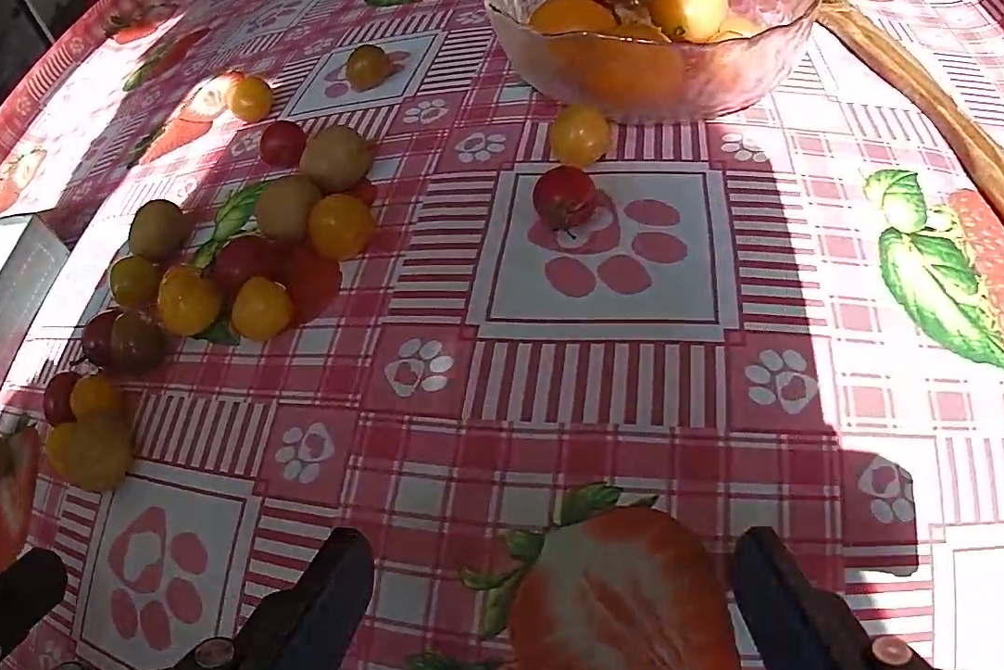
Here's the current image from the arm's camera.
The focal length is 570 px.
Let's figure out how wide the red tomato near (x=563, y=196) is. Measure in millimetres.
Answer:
About 19 millimeters.
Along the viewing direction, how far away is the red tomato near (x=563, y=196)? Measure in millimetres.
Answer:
About 157 millimeters.
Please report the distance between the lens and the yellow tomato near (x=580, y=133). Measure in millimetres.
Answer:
About 171 millimeters.
